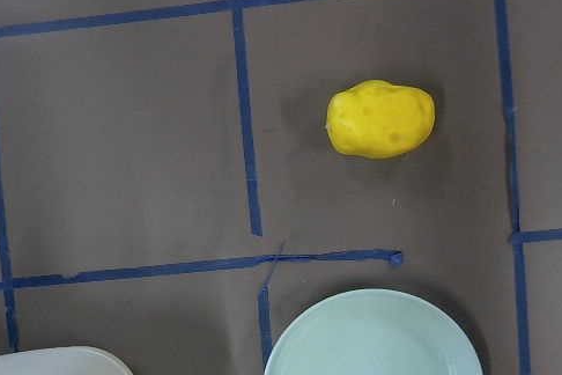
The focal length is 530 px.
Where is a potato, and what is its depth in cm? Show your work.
Pixel: (379, 119)
Edges: (326, 119), (435, 119)
Span in pixels = 435 - 326 = 109 px
Physical span: about 9.0 cm
Depth = focal length * physical span / span in pixels = 530 * 9.0 / 109 = 43.8 cm
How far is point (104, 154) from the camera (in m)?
0.503
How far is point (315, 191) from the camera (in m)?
0.495
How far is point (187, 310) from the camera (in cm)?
50.8
